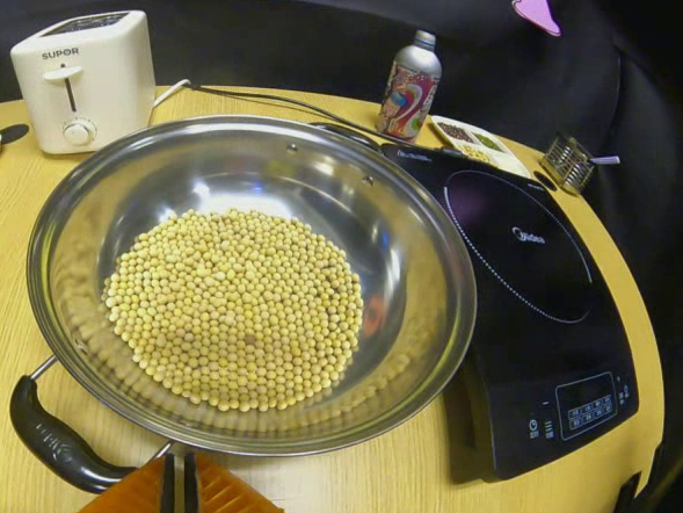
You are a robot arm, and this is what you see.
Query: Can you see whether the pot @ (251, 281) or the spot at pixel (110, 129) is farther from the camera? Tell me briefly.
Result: Looks like the spot at pixel (110, 129).
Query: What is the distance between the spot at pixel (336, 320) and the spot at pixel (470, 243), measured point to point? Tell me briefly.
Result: ~0.127 m
